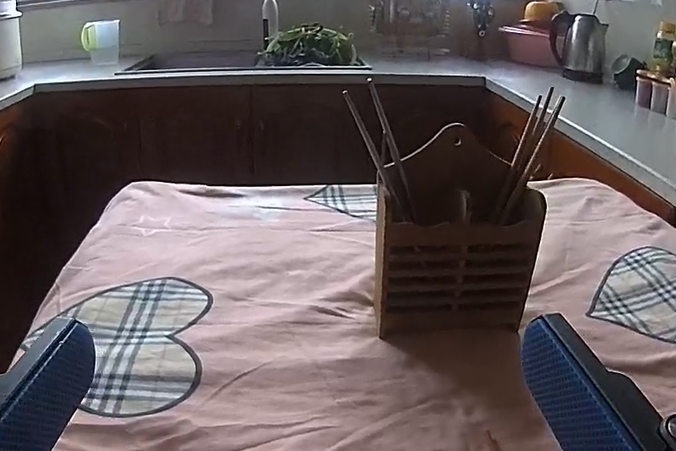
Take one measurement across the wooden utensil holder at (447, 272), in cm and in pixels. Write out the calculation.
Real span ≈ 18.5 cm
Opposite edges: (458, 327), (463, 126)
Span in the image = sqrt((463 - 458)^2 + (327 - 126)^2) = 201 px
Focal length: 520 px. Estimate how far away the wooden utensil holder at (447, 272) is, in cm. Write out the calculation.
Depth = focal length * real span / span in the image = 520 * 18.5 / 201 = 47.9 cm
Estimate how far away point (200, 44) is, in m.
1.968
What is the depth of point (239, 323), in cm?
46.9
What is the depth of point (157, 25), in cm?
195.5
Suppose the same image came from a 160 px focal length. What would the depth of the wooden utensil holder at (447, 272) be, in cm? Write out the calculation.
Depth = focal length * real span / span in the image = 160 * 18.5 / 201 = 14.7 cm
